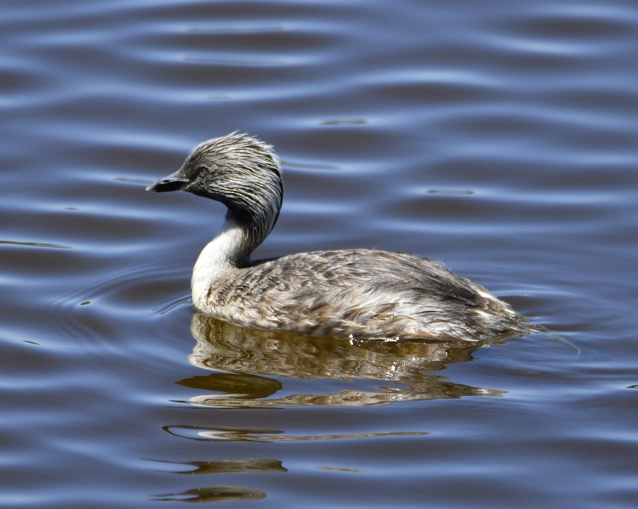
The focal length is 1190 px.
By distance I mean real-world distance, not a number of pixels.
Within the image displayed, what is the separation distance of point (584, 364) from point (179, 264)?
148 inches

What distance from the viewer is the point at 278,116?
1293 cm

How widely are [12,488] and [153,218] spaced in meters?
4.47

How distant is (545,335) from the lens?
8766 mm

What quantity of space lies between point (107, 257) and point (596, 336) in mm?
4295

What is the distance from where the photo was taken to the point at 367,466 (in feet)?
23.3

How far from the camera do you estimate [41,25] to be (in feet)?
48.2

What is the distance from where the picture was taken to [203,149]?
9.58 meters

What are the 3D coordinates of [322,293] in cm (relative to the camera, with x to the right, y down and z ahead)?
(2, 29, 888)

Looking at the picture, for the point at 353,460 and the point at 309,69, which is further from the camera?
the point at 309,69

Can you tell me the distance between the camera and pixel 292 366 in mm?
8510

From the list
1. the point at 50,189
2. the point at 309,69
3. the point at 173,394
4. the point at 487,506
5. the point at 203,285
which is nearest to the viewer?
the point at 487,506

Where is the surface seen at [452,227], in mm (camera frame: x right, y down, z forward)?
(1218, -244, 10858)

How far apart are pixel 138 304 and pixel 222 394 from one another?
5.86 feet

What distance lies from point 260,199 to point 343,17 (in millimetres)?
5901

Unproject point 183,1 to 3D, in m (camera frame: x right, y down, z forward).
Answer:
(-1.75, -3.27, 15.38)

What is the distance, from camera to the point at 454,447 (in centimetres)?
733

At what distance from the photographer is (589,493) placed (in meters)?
6.87

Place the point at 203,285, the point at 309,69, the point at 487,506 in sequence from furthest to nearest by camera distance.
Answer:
1. the point at 309,69
2. the point at 203,285
3. the point at 487,506

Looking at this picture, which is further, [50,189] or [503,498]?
[50,189]

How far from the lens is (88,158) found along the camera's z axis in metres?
12.2

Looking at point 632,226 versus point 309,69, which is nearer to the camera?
point 632,226

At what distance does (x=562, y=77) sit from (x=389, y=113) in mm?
2132
